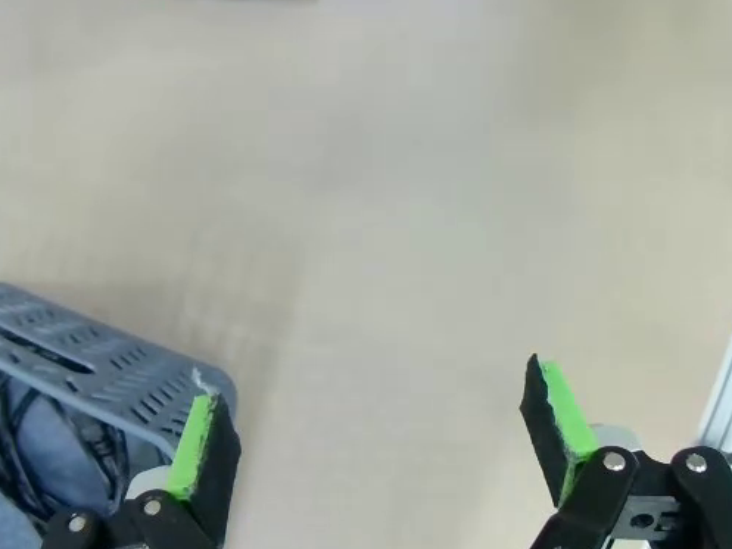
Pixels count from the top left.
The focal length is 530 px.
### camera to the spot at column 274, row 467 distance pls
321 mm

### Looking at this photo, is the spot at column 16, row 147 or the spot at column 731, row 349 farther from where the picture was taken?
The spot at column 731, row 349

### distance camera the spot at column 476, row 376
316 mm

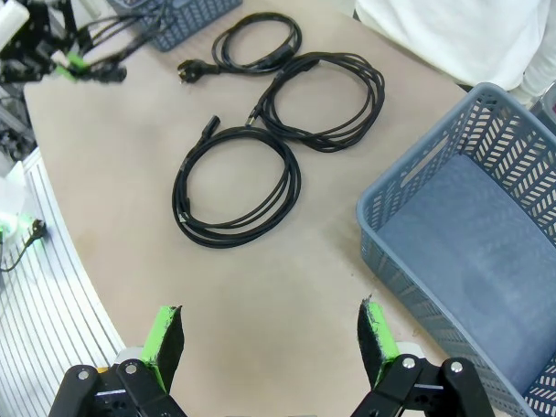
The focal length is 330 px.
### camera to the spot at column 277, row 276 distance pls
374 mm

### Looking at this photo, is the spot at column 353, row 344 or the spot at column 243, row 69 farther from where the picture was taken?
The spot at column 243, row 69

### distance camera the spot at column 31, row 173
719 mm

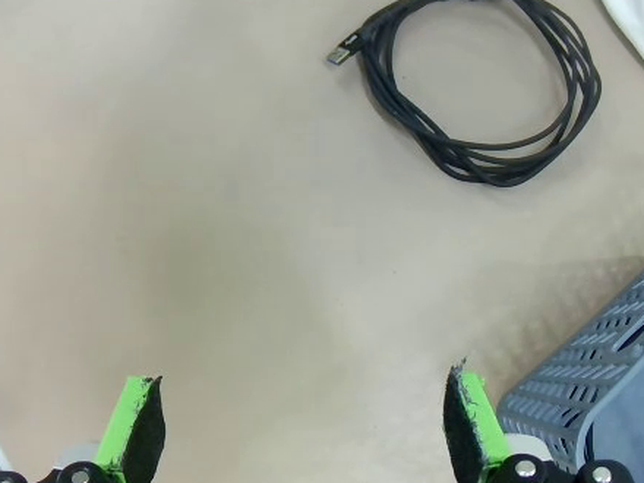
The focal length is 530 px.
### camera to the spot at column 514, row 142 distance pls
353 mm

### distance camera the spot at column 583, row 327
342 mm

